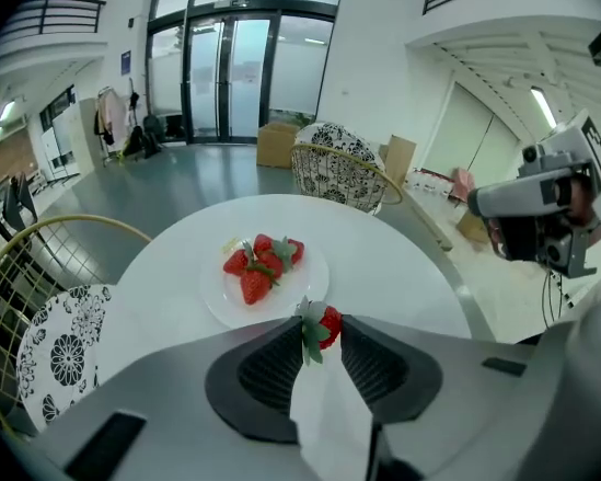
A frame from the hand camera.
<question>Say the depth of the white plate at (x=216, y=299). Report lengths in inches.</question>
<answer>Roughly 7 in.</answer>
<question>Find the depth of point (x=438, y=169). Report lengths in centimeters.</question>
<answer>293 cm, roughly.</answer>
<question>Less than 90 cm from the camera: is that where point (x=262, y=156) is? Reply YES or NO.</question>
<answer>NO</answer>
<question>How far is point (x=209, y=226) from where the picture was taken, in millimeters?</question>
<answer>Roughly 263 mm from the viewpoint.</answer>
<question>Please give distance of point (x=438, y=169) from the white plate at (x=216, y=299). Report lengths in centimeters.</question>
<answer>466 cm</answer>
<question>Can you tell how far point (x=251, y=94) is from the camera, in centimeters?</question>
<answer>232 cm, roughly.</answer>
